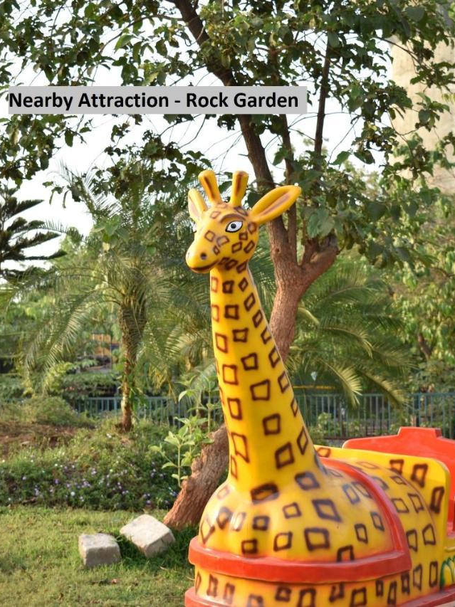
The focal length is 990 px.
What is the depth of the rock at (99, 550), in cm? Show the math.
Endpoints: (78, 551), (120, 551)
True span ~ 34.4 cm
Span in pixels = 120 - 78 = 42 px
Depth = focal length * true span / span in pixels = 990 * 34.4 / 42 = 810.9 cm
